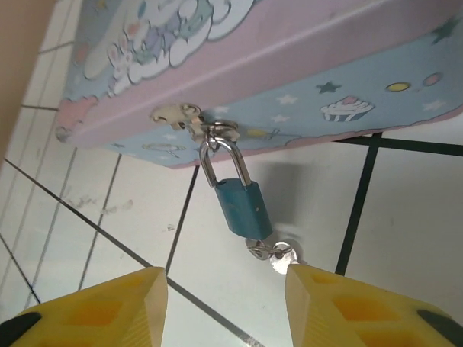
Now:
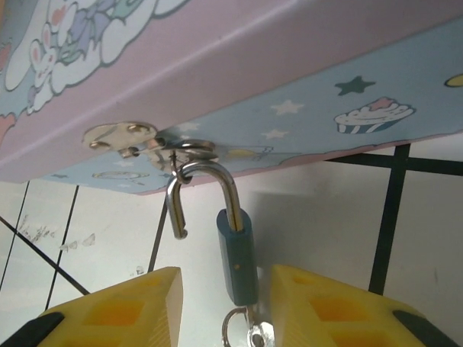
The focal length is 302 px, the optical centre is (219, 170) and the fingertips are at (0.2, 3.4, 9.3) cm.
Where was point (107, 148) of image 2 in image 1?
[164, 121]
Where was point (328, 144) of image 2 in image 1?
[319, 129]
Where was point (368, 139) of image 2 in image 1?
[348, 126]
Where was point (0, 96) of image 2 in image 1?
[80, 83]
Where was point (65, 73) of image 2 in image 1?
[140, 70]
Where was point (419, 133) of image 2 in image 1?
[384, 124]
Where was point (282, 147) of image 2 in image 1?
[286, 129]
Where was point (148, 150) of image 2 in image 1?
[191, 125]
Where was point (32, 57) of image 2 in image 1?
[110, 56]
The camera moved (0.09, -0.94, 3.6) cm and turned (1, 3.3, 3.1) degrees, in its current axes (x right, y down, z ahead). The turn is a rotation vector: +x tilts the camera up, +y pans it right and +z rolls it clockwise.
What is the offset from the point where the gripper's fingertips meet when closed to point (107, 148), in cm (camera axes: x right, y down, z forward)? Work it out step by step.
Match in image 1: (164, 121)
Lens distortion: small
Without the rotation = (164, 121) rotated by (-1, -3.3, -3.1) degrees = (144, 129)
Shift in x = 144 - 107 = 37 px
Pixels from centre = 144 - 219 = -75 px
Depth = (focal length × move right - pixels from centre × move ahead) / shift = (302 × 0.09 - (-75) × 3.6) / 37 = (27.18 - (-270)) / 37 = 297.18 / 37 = 8.0 cm
Right of the camera = (x - centre x) × depth / focal length = (107 - 219) × 8.0 / 302 = -3.0 cm
Down from the camera = (y - centre y) × depth / focal length = (148 - 170) × 8.0 / 302 = -0.6 cm
Offset = (right, down, depth) - fingertips = (-3.0, -0.6, 8.0) - (0.2, 3.4, 9.3) = (-3.2, -4.0, -1.3) cm
Would the fingertips close on that exact spot? no
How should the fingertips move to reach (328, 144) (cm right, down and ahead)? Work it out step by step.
Match in image 1: (319, 129)
Lens distortion: small
Without the rotation = (319, 129) rotated by (-1, -3.3, -3.1) degrees = (298, 130)
Shift in x = 298 - 328 = -30 px
Pixels from centre = 298 - 219 = 79 px
Depth = (focal length × move right - pixels from centre × move ahead) / shift = (302 × 0.09 - 79 × 3.6) / (-30) = (27.18 - 284.4) / (-30) = -257.22 / (-30) = 8.6 cm
Right of the camera = (x - centre x) × depth / focal length = (328 - 219) × 8.6 / 302 = 3.1 cm
Down from the camera = (y - centre y) × depth / focal length = (144 - 170) × 8.6 / 302 = -0.7 cm
Offset = (right, down, depth) - fingertips = (3.1, -0.7, 8.6) - (0.2, 3.4, 9.3) = (2.9, -4.1, -0.7) cm
Would the fingertips close on that exact spot? no
